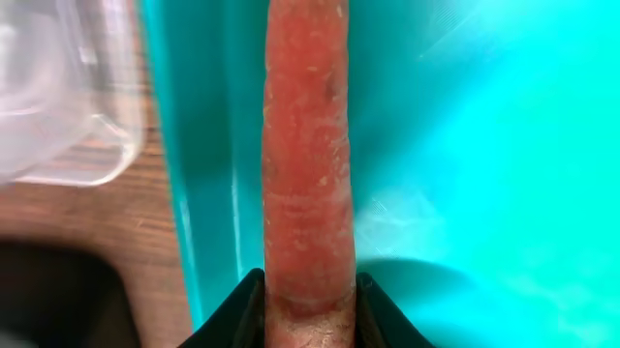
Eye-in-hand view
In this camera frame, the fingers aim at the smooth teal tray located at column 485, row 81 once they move up.
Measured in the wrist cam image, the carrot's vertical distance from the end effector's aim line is four centimetres up.
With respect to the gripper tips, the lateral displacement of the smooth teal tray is five centimetres right.
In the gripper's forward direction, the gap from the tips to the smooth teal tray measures two centimetres.
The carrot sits seven centimetres from the camera.
